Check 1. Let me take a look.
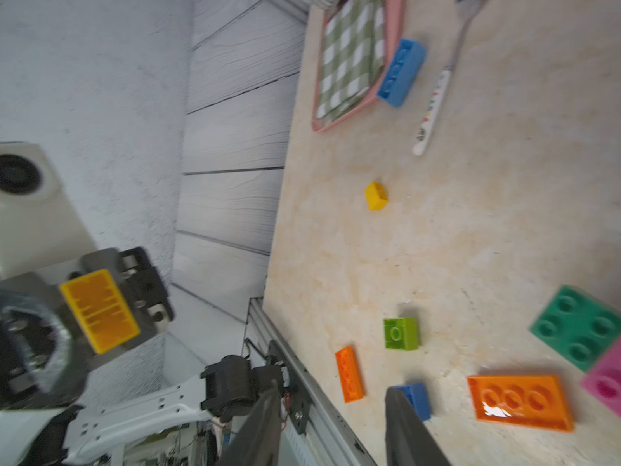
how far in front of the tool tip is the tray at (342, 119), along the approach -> 0.421 meters along the approach axis.
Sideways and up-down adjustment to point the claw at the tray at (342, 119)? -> It needs 0.010 meters to the right and 0.072 meters up.
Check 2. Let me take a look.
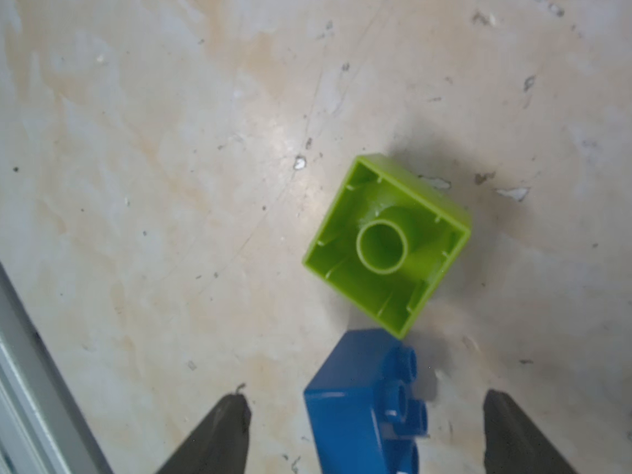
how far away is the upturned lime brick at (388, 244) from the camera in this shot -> About 0.100 meters from the camera.
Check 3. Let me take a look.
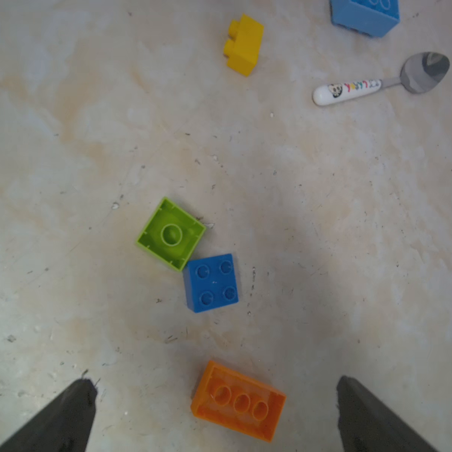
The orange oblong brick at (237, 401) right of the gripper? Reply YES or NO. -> YES
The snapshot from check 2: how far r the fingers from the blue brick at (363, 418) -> It's 0.006 meters.
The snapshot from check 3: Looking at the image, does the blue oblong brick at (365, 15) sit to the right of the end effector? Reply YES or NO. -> YES
